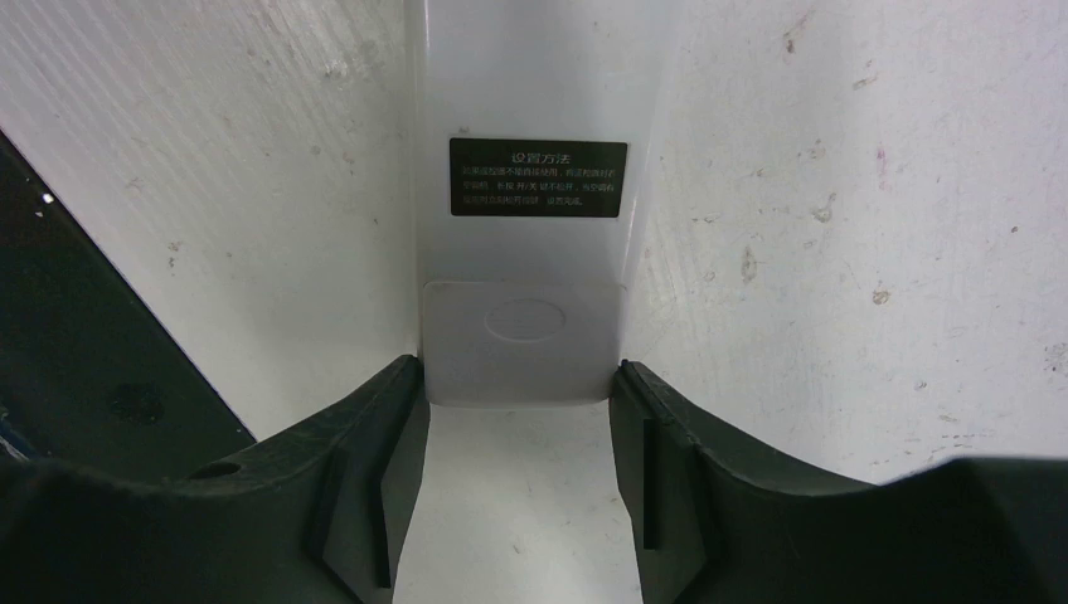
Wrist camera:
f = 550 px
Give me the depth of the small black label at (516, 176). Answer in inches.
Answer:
It's about 4.6 in away.
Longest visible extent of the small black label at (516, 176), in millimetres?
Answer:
Roughly 37 mm.
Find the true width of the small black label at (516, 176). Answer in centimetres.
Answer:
Just about 1.6 cm.
